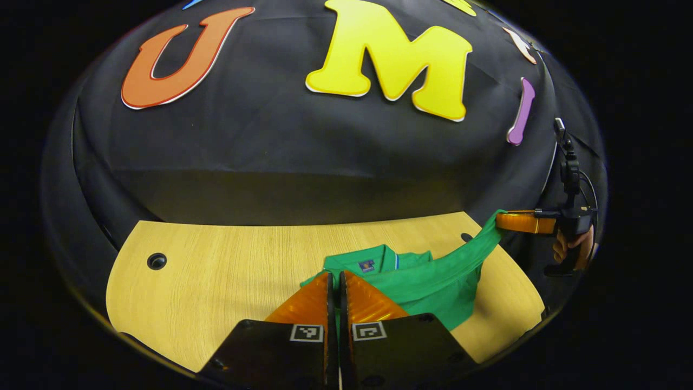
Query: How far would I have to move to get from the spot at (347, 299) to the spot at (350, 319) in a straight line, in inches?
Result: 0.9
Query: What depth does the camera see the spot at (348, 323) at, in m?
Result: 0.065
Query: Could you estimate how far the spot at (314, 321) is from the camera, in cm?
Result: 6.4
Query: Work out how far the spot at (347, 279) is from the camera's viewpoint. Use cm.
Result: 12.1
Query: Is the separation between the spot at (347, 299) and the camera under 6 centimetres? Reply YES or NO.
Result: NO
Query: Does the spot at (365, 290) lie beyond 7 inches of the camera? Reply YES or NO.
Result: NO
